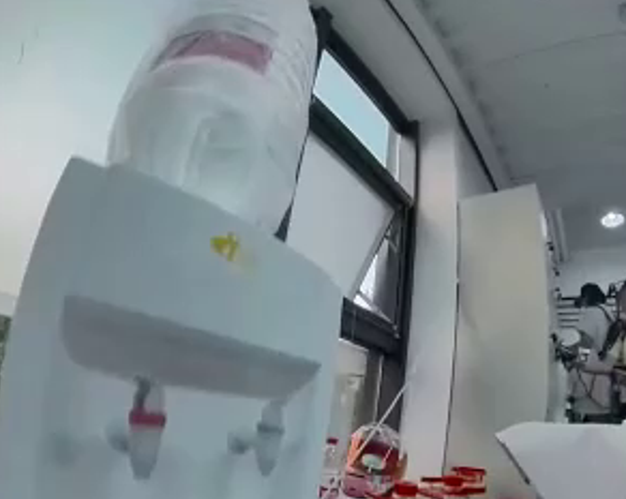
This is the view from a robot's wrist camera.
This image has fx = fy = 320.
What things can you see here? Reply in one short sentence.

I can see a white water dispenser with a large bottle on top, a dark-framed window, some items with red lids, and a ceiling light.

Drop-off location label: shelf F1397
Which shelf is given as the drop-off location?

The drop-off location is shelf F1397.

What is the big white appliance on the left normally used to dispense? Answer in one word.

Water

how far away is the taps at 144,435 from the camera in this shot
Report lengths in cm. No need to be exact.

Estimated at 17 centimeters.

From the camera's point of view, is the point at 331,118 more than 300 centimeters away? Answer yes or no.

no

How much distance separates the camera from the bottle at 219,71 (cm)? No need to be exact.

38 centimeters from the camera.

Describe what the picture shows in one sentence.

The picture shows a tilted view of a white water cooler standing near a dark-framed window in a room with pale walls.

